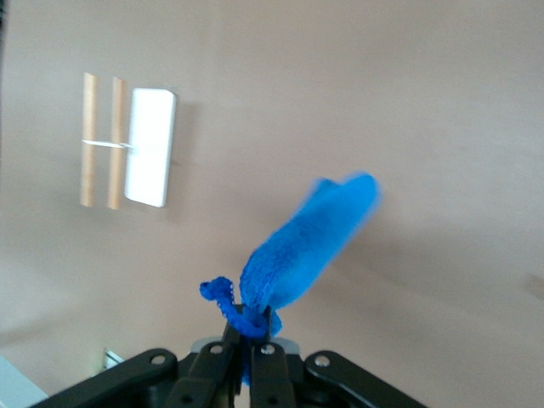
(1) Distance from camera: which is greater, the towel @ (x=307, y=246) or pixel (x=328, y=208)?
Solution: The farther one is pixel (x=328, y=208).
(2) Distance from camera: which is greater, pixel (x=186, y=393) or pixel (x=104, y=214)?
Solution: The farther one is pixel (x=104, y=214).
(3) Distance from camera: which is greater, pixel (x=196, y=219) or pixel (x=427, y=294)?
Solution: The farther one is pixel (x=196, y=219).
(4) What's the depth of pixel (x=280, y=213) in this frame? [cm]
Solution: It's 57 cm away.
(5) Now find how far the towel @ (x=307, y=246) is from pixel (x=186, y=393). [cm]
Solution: Best guess: 10 cm.
